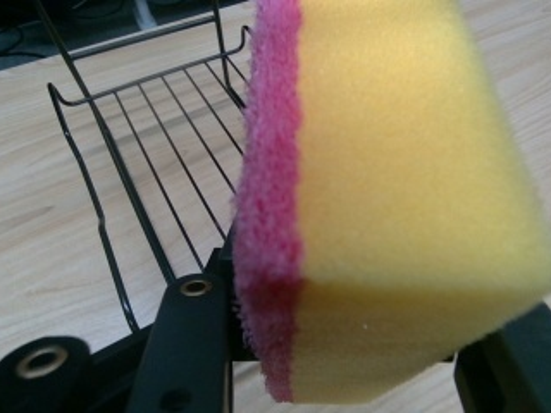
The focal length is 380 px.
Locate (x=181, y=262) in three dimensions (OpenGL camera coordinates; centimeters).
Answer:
(-5.7, -3.4, -23.2)

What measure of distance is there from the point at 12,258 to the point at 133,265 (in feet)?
0.249

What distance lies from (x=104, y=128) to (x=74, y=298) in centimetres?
13.2

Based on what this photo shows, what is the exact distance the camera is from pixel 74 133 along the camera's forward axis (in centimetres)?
29.7

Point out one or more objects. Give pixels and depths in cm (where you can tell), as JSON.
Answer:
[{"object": "rack", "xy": [140, 164], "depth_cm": 27.7}, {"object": "sponge", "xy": [408, 191]}]

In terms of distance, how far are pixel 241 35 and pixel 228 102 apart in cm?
9.1

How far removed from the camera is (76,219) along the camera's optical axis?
0.252 m

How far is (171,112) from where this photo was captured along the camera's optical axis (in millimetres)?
307

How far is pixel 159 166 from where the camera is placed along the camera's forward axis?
0.276 metres

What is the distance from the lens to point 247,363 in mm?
198

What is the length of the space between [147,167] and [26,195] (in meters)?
0.082

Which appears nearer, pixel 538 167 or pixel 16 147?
pixel 538 167

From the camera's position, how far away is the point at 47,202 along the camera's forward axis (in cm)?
26.0

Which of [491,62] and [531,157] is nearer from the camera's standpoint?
[531,157]

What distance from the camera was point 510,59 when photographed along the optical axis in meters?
0.339

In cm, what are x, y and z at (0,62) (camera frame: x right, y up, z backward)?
(-101.3, 53.1, -141.4)

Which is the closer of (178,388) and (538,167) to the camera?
(178,388)

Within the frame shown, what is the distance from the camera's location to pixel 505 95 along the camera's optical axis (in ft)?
1.021
